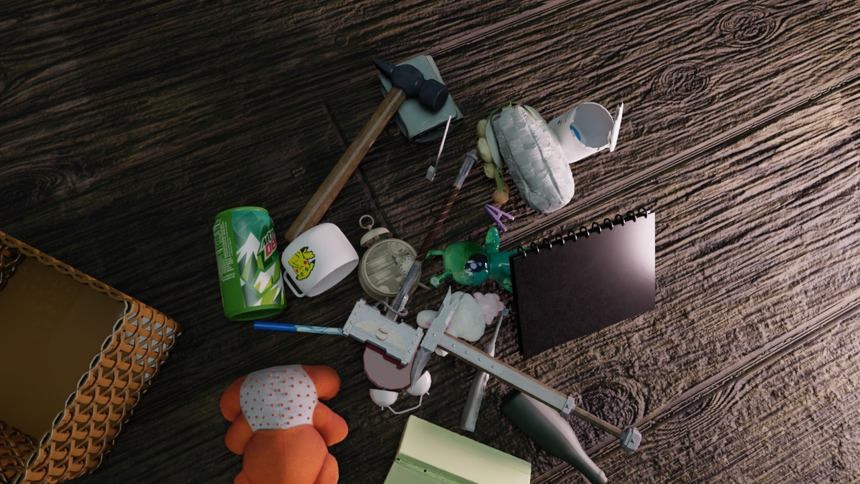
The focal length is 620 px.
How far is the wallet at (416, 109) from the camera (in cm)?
97.0
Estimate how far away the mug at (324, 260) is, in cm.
86.5
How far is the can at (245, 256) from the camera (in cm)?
85.3
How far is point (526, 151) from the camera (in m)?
0.87
